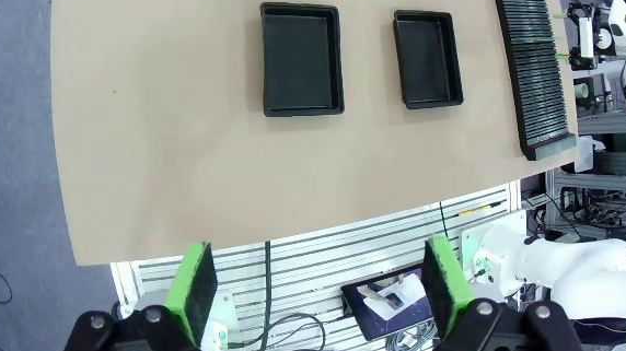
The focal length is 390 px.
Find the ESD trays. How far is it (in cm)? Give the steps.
Location: (303, 59)
Edges: (264, 59), (339, 58)
Size in the image = √((339 − 264)² + (59 − 58)²) = 75 px
Real size ≈ 13.0 cm
Depth = focal length × real size / size in the image = 390 × 13.0 / 75 = 67.6 cm
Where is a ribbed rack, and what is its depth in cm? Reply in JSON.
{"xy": [532, 57], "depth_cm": 84.3}
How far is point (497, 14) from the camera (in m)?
0.833
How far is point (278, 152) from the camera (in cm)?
65.8
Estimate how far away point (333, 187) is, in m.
0.688
